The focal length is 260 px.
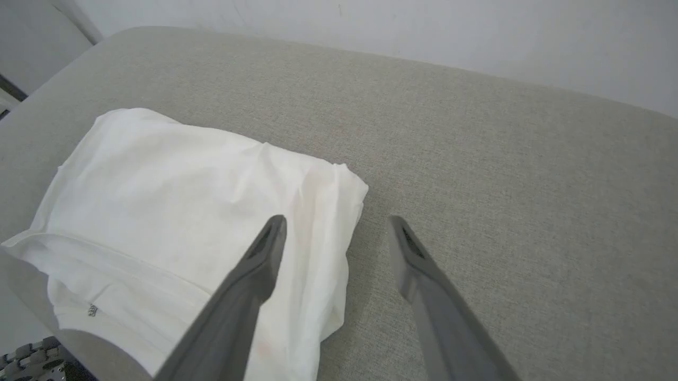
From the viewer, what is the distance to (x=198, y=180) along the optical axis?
0.795ft

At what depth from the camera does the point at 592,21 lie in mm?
336

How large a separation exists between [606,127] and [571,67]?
17.2 cm

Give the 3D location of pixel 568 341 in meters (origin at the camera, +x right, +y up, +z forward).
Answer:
(0.154, -0.088, 0.170)

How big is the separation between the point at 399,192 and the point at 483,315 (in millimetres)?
129

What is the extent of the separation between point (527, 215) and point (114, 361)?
1.256ft

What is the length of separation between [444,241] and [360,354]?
11.4cm

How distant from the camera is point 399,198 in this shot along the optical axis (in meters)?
0.26

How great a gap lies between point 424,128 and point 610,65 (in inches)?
12.94

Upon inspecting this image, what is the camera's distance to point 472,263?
21.0 cm

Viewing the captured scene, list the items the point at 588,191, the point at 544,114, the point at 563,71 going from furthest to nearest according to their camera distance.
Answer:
1. the point at 563,71
2. the point at 544,114
3. the point at 588,191

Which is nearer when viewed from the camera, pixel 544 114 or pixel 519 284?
pixel 519 284

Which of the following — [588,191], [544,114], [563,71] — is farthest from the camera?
[563,71]

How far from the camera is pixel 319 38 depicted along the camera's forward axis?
52.3cm

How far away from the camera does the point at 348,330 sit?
198 millimetres

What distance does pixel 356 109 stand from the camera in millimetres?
319

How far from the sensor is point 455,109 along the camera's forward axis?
0.32m

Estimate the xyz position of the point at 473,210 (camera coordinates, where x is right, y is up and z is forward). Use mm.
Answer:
(123, 1, 239)

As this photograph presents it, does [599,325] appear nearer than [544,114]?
Yes

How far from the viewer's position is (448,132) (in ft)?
0.99

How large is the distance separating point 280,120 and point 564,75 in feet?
1.47

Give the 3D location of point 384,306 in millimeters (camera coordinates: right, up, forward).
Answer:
(35, -74, 204)

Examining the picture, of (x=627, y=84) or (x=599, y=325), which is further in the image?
(x=627, y=84)
